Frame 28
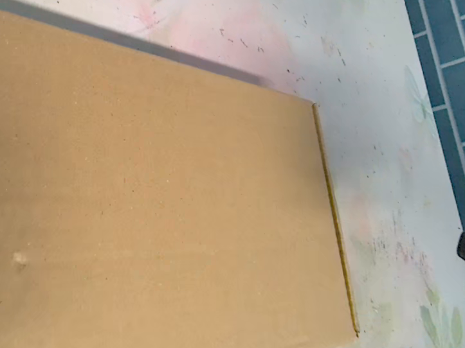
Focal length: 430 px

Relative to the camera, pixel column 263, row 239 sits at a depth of 11.2 in.
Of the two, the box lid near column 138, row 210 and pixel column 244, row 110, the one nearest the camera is the box lid near column 138, row 210.
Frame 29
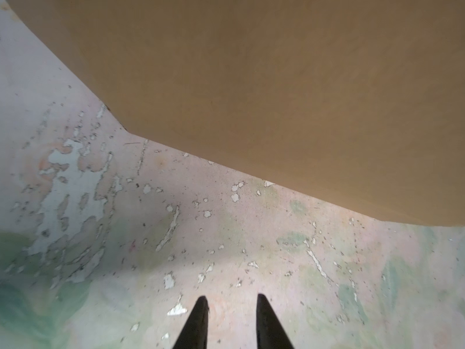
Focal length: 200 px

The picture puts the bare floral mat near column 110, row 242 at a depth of 6.3 in.
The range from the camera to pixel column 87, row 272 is 6.0 in.
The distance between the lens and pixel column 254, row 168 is 6.8 in.
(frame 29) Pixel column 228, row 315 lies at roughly 6.7 in from the camera.
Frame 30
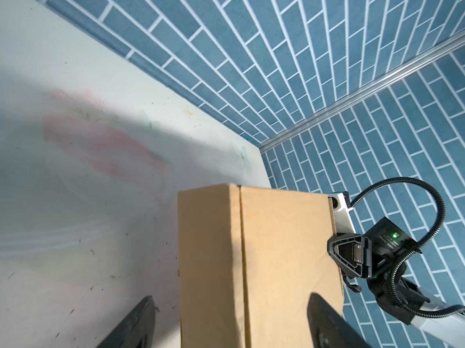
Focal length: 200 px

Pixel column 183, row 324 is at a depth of 4.8 in.
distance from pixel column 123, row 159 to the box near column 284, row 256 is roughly 9.9 in
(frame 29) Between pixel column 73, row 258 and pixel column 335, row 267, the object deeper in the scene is pixel column 335, row 267.
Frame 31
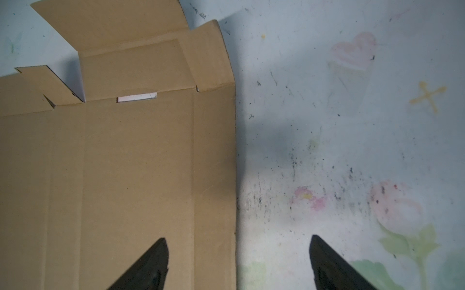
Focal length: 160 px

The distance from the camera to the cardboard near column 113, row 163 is 7.9 in.
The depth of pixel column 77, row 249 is 8.1 in.
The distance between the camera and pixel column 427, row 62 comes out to 5.4 in.
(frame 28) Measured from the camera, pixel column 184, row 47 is 13.6 in away.
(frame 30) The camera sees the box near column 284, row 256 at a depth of 6.2 in.
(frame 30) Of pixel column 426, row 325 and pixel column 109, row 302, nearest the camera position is pixel column 109, row 302.
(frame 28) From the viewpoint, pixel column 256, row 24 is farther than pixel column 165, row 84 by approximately 7.9 in.
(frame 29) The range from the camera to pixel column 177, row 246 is 6.7 in.
